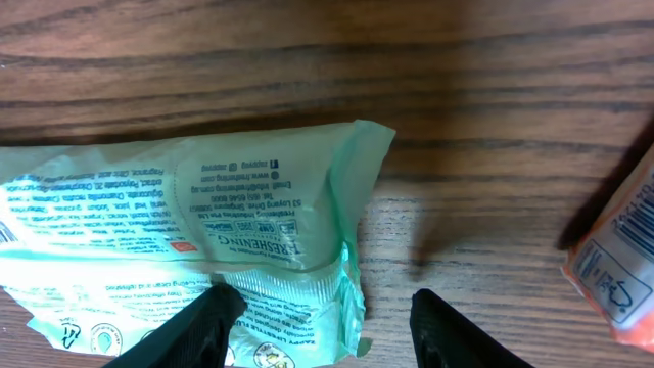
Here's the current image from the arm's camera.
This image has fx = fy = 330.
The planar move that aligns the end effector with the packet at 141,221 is 0.05m left and 0.03m up.
